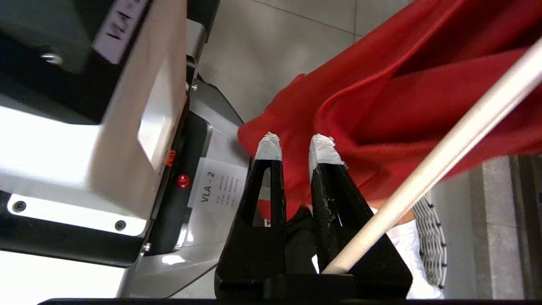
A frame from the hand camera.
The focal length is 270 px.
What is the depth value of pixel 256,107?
About 33.6 inches

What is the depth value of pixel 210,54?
About 33.6 inches

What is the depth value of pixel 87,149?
About 3.9 inches

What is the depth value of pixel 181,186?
About 20.3 inches

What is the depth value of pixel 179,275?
About 18.3 inches

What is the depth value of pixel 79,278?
About 10.5 inches

